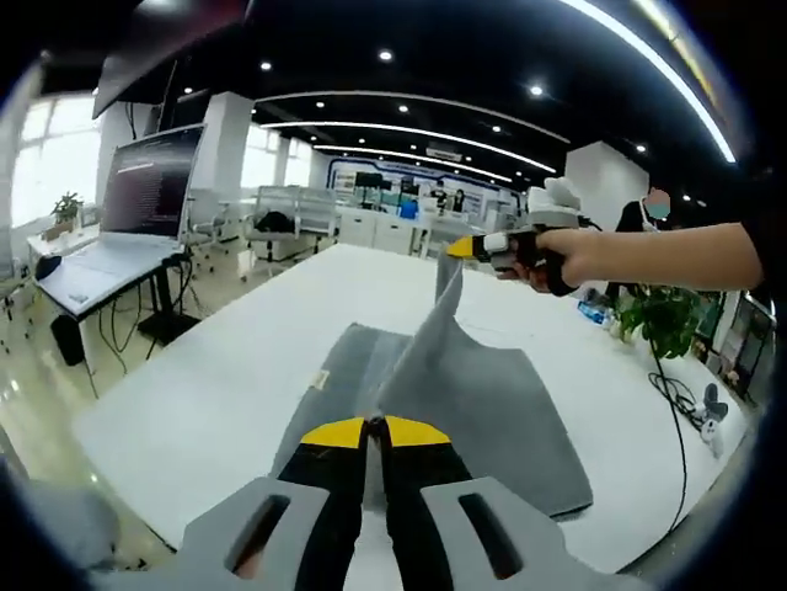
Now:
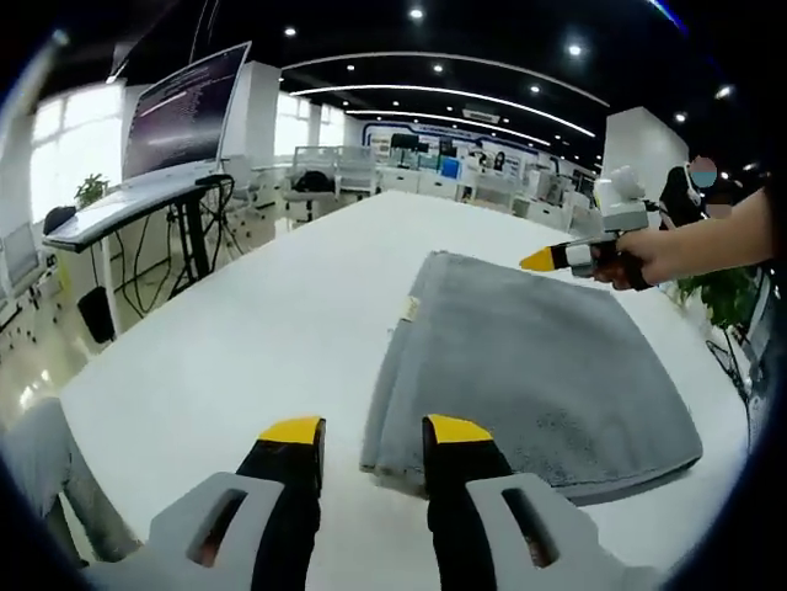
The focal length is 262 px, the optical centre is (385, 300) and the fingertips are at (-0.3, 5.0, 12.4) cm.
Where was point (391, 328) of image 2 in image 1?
[302, 394]
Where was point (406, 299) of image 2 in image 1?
[318, 371]
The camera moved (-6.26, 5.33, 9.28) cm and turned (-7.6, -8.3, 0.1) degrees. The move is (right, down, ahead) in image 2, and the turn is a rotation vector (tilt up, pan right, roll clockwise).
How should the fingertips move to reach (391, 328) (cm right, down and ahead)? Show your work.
In image 1: (302, 394)
Lens distortion: too large to triangulate
Estimated depth ≈ 23.6 cm
Right of the camera = (x - centre x) * depth / focal length = (391 - 385) * 23.6 / 262 = 0.5 cm
Down from the camera = (y - centre y) * depth / focal length = (328 - 300) * 23.6 / 262 = 2.5 cm
From the fingertips = (right, down, depth) - fingertips = (0.5, 2.5, 23.6) - (-0.3, 5.0, 12.4) = (0.8, -2.5, 11.2) cm
Would the fingertips close on that exact spot? no
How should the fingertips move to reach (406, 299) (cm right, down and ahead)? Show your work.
In image 1: (318, 371)
Lens distortion: too large to triangulate
Estimated depth ≈ 28.1 cm
Right of the camera = (x - centre x) * depth / focal length = (406 - 385) * 28.1 / 262 = 2.3 cm
Down from the camera = (y - centre y) * depth / focal length = (299 - 300) * 28.1 / 262 = -0.1 cm
From the fingertips = (right, down, depth) - fingertips = (2.3, -0.1, 28.1) - (-0.3, 5.0, 12.4) = (2.6, -5.1, 15.7) cm
Would the fingertips close on that exact spot? no
